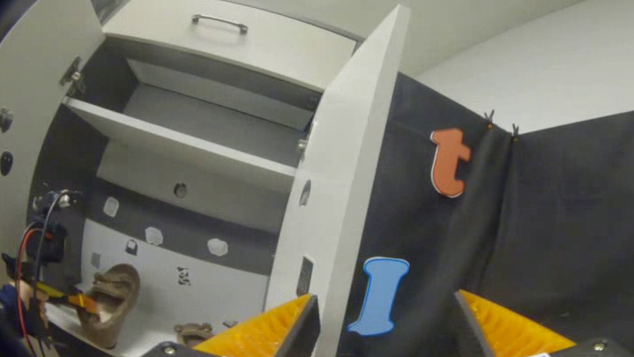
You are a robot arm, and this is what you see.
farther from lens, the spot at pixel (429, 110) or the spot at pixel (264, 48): spot at pixel (429, 110)
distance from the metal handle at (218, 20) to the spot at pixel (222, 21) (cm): 1.0
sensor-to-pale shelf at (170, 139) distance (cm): 41.7
